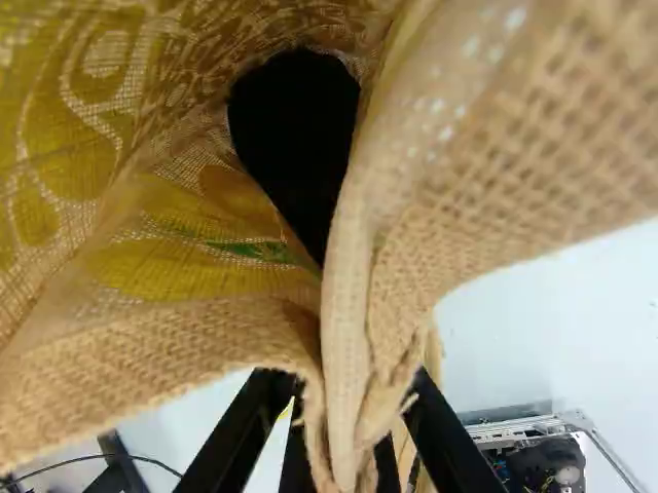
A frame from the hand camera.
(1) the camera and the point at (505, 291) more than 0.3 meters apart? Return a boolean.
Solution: true
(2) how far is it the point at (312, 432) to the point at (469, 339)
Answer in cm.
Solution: 68.3 centimeters
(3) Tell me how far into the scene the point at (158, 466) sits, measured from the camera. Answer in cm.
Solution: 98.5 centimeters
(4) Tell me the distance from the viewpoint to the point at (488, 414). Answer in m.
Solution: 0.699 meters
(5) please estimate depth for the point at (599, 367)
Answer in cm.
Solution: 62.3 centimeters
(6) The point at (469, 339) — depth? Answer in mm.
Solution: 655 millimeters
